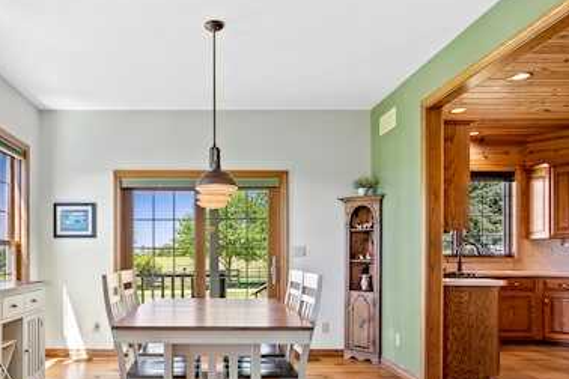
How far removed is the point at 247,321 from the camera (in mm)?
2578

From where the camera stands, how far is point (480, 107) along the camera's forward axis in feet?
16.5

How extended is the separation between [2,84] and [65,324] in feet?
8.11

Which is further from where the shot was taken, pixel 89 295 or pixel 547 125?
pixel 547 125

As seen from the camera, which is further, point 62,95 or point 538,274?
point 538,274

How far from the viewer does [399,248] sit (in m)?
4.44

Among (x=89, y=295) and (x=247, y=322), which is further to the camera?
(x=89, y=295)

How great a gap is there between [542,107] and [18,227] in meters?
5.35

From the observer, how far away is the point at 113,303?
2.78 metres

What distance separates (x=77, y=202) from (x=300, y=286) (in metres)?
2.80

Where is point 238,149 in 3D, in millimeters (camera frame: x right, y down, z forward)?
(-520, -421, 5120)

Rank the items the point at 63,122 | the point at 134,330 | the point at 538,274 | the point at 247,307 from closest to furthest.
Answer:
1. the point at 134,330
2. the point at 247,307
3. the point at 63,122
4. the point at 538,274

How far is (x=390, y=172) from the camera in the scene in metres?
4.77

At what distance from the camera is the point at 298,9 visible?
312 cm

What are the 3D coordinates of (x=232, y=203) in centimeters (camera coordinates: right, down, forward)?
(-60, 17, 524)

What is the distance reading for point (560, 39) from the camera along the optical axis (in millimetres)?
3469

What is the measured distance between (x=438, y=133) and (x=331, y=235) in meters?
1.60

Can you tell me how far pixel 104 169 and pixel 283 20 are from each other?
8.73 ft

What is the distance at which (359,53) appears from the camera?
388cm

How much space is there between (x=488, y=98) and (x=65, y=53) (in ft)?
12.2

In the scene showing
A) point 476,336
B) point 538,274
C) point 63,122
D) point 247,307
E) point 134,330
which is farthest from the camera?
point 538,274

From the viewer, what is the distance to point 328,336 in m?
5.01

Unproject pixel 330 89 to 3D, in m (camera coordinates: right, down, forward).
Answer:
(0.40, -0.93, 4.66)
